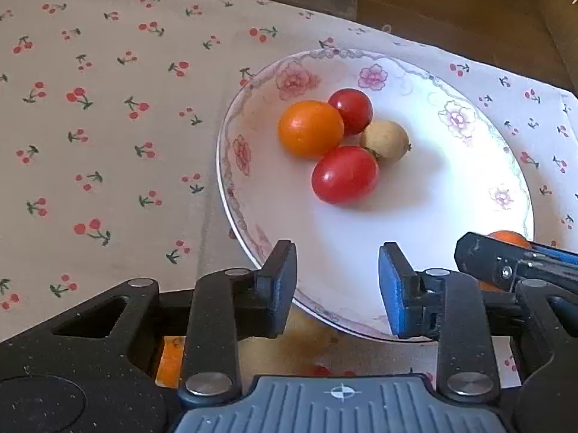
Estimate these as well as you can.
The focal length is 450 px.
Input: please estimate depth for the orange fruit near (310,128)
(Unit: millimeters)
Output: It's about 238 mm away.
Input: Measure the brown fruit near (385,138) to the white flowered plate near (462,177), straight line. (Unit: millimeters)
Output: approx 66 mm
Input: Can you estimate how wide the orange fruit near (310,128) actually is in millimeters?
Output: Something like 37 mm.
